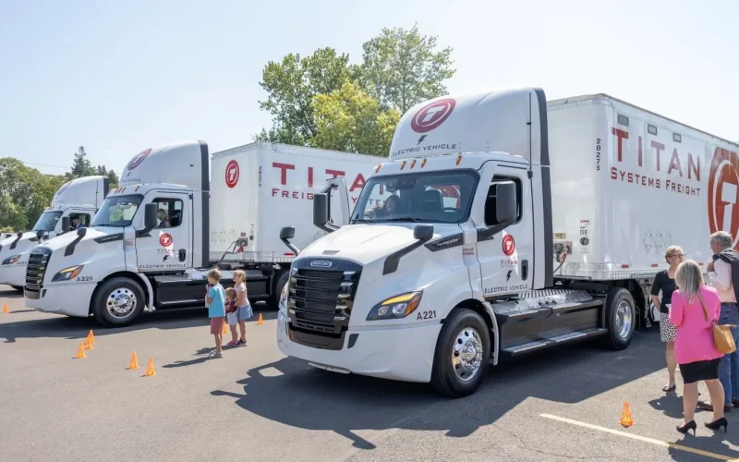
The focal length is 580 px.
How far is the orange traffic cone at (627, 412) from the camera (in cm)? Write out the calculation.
Opposite edges: (624, 401), (631, 426)
Actual size ≈ 25.2 cm
Apparent size = √((631 - 624)² + (426 - 401)²) = 26 px
Distance = focal length · actual size / apparent size = 580 · 25.2 / 26 = 562.2 cm
